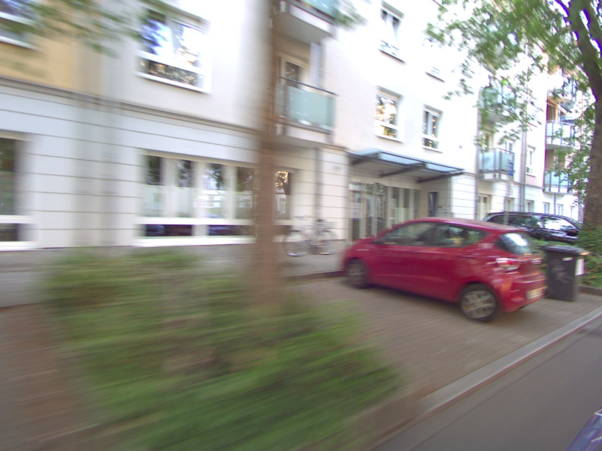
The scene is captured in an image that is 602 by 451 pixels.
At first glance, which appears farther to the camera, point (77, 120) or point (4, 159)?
point (77, 120)

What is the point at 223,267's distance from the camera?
26.6 ft

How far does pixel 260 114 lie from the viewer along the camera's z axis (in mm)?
2896

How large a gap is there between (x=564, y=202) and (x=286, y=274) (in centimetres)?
2645

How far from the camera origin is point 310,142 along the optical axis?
1046cm

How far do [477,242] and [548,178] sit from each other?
21.8 m

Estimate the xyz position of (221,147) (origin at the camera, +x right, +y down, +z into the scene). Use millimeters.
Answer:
(-1893, -1799, 9231)

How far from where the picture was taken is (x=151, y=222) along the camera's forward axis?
27.3 feet

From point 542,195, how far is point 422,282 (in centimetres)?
2109

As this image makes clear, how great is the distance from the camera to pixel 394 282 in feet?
22.9

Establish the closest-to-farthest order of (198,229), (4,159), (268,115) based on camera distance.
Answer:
(268,115), (4,159), (198,229)

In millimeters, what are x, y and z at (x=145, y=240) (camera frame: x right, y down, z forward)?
(-3337, 304, 8257)

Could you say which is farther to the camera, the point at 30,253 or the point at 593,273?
the point at 593,273

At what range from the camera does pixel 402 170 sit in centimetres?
1444

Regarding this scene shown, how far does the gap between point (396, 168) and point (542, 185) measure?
1347 cm

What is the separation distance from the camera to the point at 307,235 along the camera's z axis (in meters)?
11.0

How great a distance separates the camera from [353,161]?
41.7 feet

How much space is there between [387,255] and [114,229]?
17.7 ft

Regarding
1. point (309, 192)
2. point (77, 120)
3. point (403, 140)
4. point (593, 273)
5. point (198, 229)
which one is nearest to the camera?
point (77, 120)

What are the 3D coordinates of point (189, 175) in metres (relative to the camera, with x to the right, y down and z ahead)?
(-4.32, -1.87, 14.98)

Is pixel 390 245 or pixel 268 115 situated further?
pixel 390 245

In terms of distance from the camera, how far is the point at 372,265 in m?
7.31

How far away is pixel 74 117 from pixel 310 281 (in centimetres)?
542
